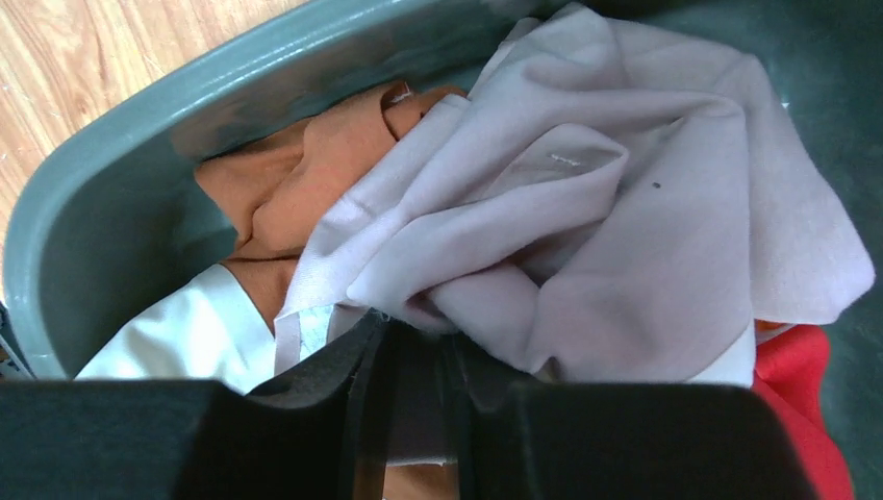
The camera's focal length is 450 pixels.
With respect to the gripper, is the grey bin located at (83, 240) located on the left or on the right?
left
